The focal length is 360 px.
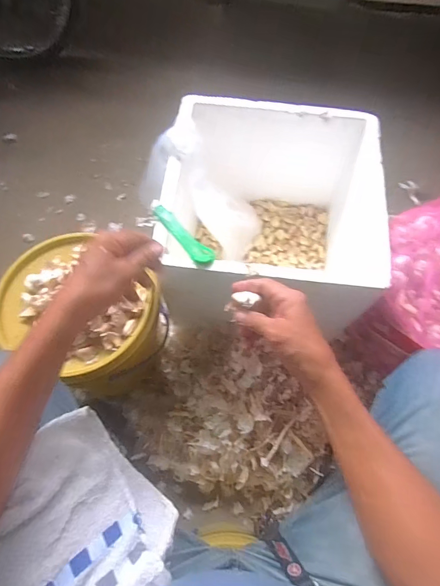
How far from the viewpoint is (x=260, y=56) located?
1663 millimetres

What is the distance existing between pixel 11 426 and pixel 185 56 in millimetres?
1594

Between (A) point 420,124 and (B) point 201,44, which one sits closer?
(B) point 201,44

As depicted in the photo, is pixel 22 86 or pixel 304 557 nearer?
pixel 304 557

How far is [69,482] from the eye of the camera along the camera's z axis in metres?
0.383

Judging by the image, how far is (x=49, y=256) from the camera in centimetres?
69.2

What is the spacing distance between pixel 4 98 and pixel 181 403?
125.1 cm

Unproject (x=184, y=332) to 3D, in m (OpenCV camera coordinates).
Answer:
(-0.087, 0.099, 0.894)

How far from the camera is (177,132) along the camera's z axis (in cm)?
68.9

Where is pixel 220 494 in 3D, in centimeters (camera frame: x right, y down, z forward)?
(0.2, 44.4, 78.8)

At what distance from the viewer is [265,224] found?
94.7 cm

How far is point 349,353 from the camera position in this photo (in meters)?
0.891

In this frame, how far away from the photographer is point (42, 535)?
356 mm

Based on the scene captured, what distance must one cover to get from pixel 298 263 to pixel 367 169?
0.916 ft

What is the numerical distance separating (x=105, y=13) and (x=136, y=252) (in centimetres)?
134.7

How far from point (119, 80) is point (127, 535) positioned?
150.8 centimetres

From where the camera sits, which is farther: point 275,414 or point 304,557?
point 275,414

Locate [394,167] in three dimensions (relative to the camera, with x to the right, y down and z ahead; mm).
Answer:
(856, -614, 1789)

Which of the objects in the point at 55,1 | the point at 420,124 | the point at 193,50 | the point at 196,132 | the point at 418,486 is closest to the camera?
the point at 418,486

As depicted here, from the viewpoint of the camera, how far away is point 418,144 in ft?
5.537

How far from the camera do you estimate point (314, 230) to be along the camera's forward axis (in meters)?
0.941

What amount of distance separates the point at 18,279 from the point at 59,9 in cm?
112.1

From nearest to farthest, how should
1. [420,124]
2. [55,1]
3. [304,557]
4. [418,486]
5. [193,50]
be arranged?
[418,486], [304,557], [55,1], [193,50], [420,124]
